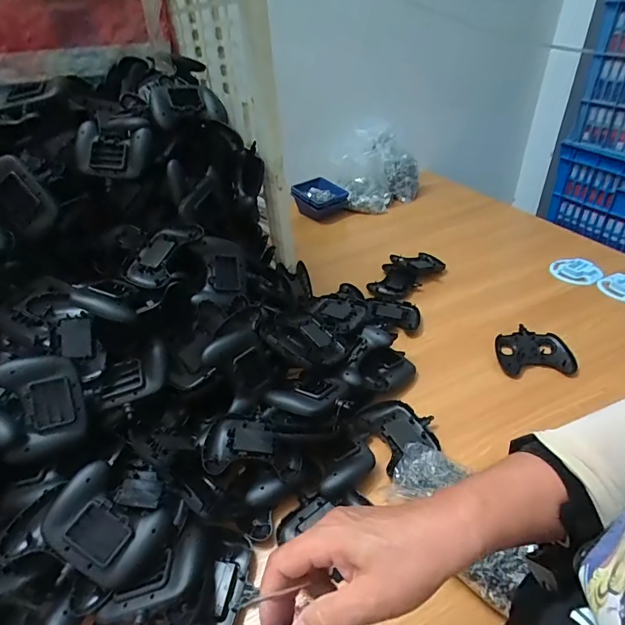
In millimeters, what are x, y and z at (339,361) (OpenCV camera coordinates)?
(43, 78, 659)

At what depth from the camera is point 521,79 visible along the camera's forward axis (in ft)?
3.457

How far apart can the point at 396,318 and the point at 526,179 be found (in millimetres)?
1160

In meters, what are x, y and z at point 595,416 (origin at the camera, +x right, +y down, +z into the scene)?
(0.208, 0.077, 0.302)

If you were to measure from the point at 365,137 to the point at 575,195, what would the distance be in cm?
74.3

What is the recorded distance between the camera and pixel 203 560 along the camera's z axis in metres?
0.467

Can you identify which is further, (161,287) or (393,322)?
(393,322)

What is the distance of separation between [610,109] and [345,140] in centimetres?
71.3

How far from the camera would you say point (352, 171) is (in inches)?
47.50

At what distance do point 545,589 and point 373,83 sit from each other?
101.0cm

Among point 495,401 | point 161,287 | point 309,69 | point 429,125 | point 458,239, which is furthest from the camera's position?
point 429,125

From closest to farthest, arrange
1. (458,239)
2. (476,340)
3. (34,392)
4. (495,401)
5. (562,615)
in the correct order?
1. (562,615)
2. (34,392)
3. (495,401)
4. (476,340)
5. (458,239)

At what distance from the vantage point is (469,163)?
1.547 m

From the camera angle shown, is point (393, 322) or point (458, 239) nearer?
point (393, 322)

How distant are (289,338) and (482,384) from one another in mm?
340

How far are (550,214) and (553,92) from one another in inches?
18.41

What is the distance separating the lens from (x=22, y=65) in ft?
2.475

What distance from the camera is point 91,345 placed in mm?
548

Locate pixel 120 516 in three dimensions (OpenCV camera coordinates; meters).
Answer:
(-0.213, 0.226, 0.455)

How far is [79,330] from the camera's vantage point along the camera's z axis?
54.7cm

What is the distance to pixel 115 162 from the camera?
63.3 centimetres

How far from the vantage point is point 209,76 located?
2.583ft

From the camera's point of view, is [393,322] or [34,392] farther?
[393,322]
